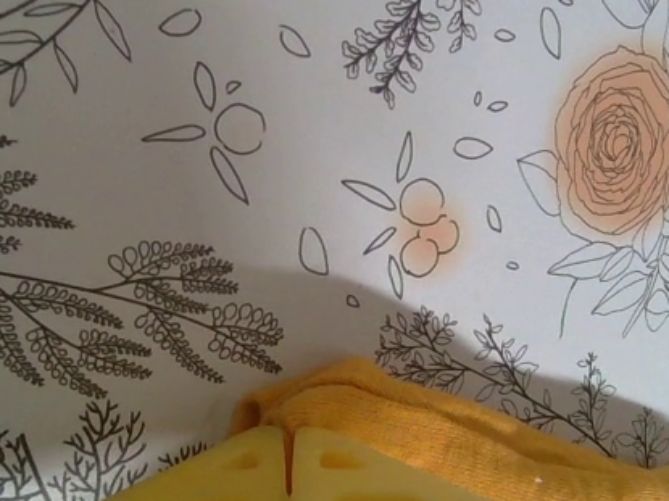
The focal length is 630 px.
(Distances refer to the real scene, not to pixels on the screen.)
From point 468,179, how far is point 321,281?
0.114 feet

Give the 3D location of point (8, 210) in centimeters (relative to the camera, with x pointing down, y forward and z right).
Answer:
(-0.5, 8.2, -4.5)

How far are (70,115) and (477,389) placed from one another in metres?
0.093

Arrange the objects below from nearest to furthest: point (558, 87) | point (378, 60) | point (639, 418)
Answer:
1. point (378, 60)
2. point (558, 87)
3. point (639, 418)

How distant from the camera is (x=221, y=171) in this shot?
0.314 feet

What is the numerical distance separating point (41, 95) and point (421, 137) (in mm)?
63

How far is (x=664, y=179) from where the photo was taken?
146mm

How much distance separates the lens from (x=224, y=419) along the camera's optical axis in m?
0.104

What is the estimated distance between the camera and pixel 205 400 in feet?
0.333

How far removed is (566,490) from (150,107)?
4.28 inches

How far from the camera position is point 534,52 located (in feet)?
0.398

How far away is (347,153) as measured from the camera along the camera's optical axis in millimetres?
106

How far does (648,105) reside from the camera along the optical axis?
13.9cm

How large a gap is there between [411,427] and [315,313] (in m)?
0.027

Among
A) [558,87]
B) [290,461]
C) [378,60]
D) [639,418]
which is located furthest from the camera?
[639,418]

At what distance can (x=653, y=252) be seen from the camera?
0.148 meters

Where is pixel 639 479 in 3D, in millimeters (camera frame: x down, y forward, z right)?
(50, 143, 66)

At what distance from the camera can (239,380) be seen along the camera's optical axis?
0.104 m

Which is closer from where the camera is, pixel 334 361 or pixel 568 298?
pixel 334 361

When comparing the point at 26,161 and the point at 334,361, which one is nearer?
the point at 26,161

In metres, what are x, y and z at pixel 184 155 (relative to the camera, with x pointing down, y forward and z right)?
(-0.014, 0.092, -0.023)

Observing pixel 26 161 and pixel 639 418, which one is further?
pixel 639 418
